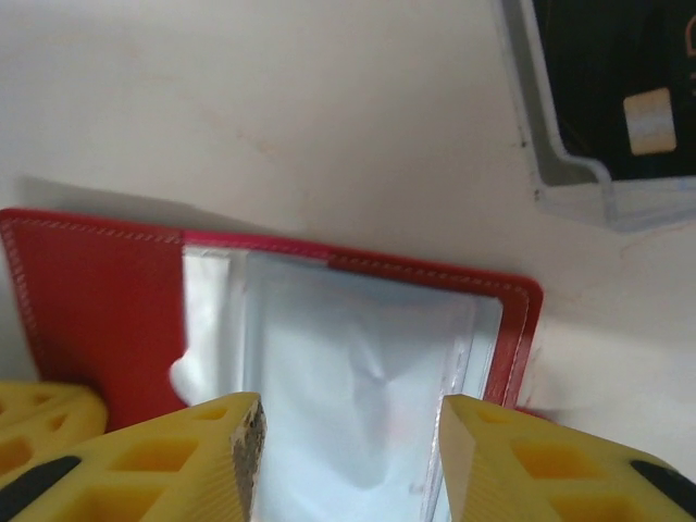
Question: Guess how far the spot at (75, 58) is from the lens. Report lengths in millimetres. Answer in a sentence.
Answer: I'd estimate 121 millimetres.

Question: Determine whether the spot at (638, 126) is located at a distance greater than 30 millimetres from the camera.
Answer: yep

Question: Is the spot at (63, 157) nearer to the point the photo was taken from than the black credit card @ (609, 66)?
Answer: nope

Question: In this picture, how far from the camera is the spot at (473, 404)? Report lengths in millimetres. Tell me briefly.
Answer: 84 millimetres, roughly.

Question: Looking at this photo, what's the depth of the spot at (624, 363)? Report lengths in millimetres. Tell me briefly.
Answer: About 119 millimetres from the camera.

